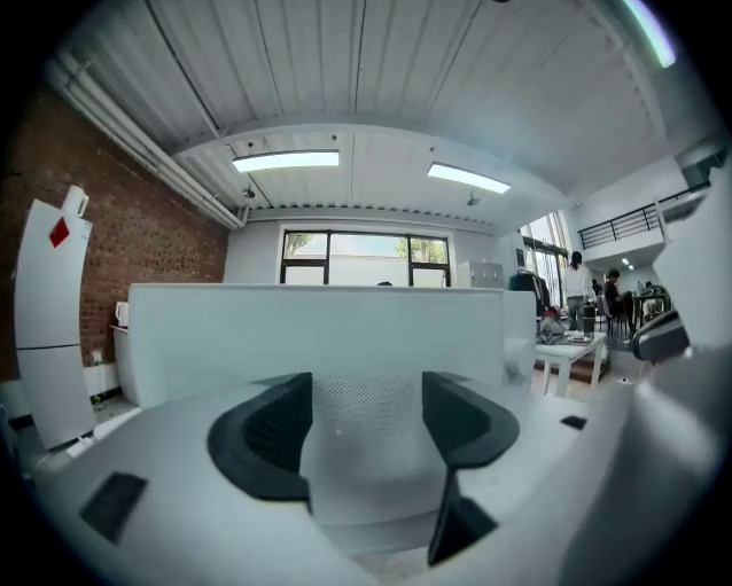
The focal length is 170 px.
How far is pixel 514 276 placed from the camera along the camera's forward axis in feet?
10.77

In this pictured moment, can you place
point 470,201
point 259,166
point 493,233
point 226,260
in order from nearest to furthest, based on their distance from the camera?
point 259,166, point 470,201, point 226,260, point 493,233

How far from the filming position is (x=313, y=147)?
5.311 ft

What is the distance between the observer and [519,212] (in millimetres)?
2595

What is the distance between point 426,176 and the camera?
213.0cm

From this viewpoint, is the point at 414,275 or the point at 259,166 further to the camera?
the point at 414,275

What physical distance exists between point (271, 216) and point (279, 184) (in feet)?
2.61

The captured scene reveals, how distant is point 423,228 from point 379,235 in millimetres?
928

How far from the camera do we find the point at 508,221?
2927 millimetres

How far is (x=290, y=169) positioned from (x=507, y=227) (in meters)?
4.25

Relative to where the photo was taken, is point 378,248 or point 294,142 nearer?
point 294,142

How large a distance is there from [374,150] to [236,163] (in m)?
1.56

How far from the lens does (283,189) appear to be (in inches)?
93.11

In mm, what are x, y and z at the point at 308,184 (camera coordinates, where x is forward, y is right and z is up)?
(2292, -881, 1654)

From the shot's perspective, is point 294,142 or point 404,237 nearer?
point 294,142

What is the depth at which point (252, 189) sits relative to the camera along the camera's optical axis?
221.4cm

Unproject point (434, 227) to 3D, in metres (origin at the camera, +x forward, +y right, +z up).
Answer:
(3.337, 1.424, 1.367)

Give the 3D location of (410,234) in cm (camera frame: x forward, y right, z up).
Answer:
(344.7, 92.4, 122.7)

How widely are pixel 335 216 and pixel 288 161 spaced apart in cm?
157.2

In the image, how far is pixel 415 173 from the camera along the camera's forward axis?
6.881 feet

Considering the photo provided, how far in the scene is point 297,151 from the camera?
1.35 meters

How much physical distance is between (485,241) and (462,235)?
66.4cm

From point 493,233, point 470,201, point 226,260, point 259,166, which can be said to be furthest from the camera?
point 493,233
